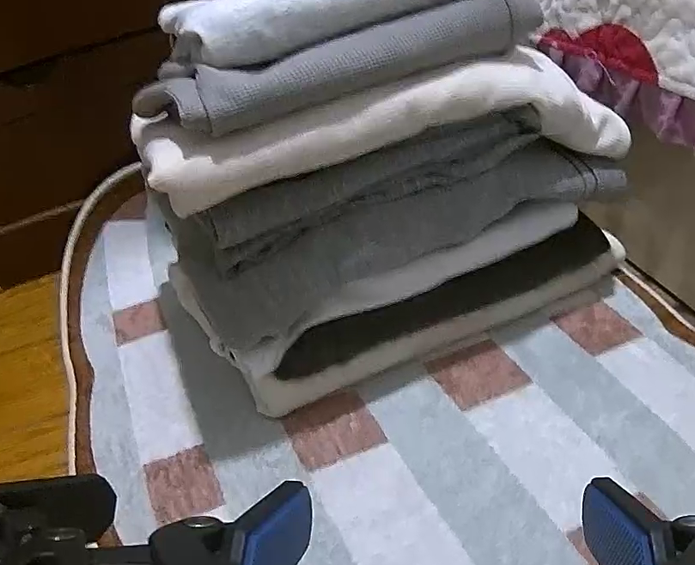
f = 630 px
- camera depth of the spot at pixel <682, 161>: 522 mm
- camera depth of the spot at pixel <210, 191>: 369 mm
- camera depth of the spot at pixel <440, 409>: 487 mm
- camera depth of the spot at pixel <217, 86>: 362 mm
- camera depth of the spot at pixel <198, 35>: 366 mm
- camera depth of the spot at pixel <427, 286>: 501 mm
